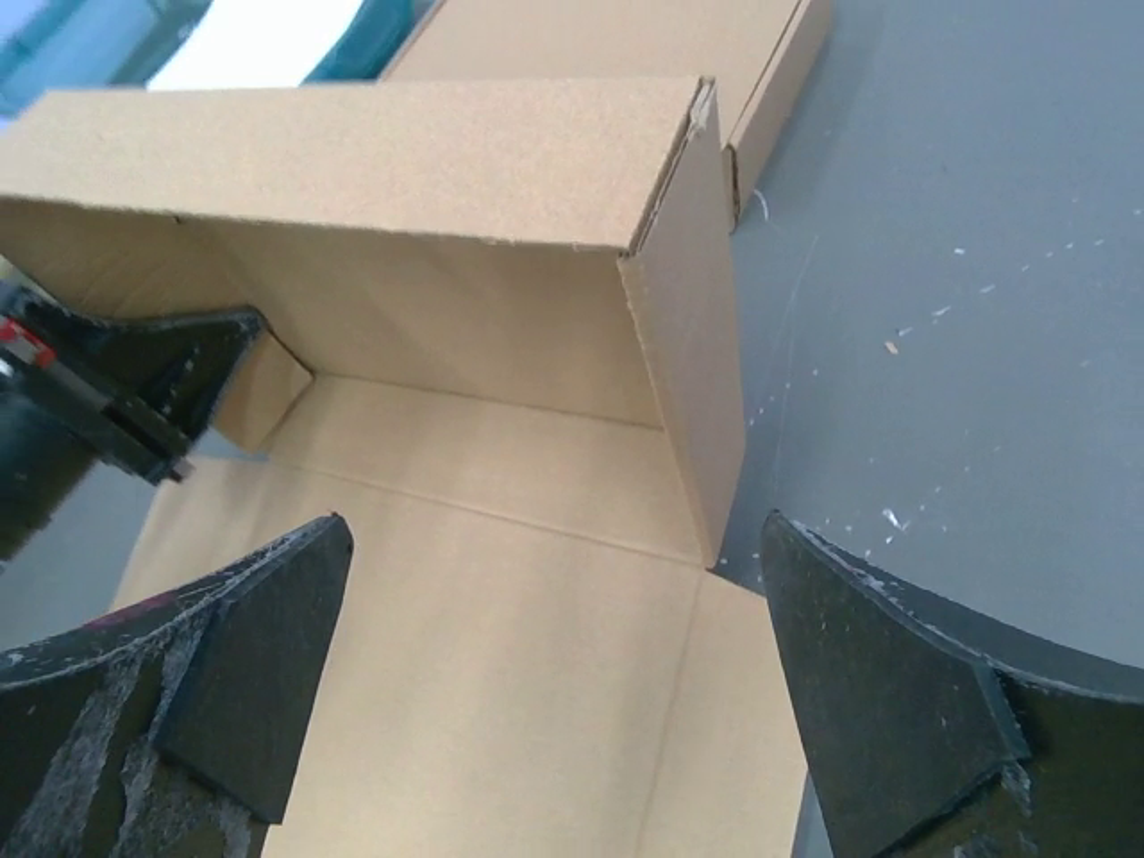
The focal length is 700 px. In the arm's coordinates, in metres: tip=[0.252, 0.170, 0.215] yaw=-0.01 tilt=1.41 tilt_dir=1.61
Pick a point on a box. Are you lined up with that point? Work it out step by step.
Box: at (569, 445)
Spot straight below the gripper: (668, 694)
Error right in the picture ≈ -0.044 m
Error up in the picture ≈ 0.130 m
Picture right, in the arm's axes = (cos(yaw), sin(yaw)) = (cos(-0.01), sin(-0.01)) = (1.000, -0.010)
Picture up, in the arm's axes = (-sin(yaw), cos(yaw)) = (0.010, 1.000)
Move = error right × picture right + error up × picture up = -0.044 × (1.000, -0.010) + 0.130 × (0.010, 1.000) = (-0.043, 0.130) m
Target = tip + move = (0.252, 0.170) + (-0.043, 0.130) = (0.209, 0.300) m
Length of the move = √((-0.043)² + 0.130²) = 0.137 m
Lined up (within 0.02 m)? 0.137 ≥ 0.02, so no
